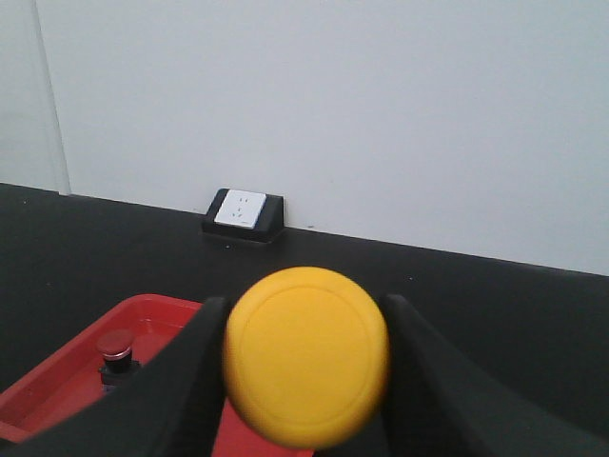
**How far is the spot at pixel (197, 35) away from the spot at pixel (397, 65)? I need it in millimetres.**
around 387 millimeters

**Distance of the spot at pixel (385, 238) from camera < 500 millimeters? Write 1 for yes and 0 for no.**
0

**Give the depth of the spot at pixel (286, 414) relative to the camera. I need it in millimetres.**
around 70 millimeters

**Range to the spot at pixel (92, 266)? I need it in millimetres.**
around 831 millimeters

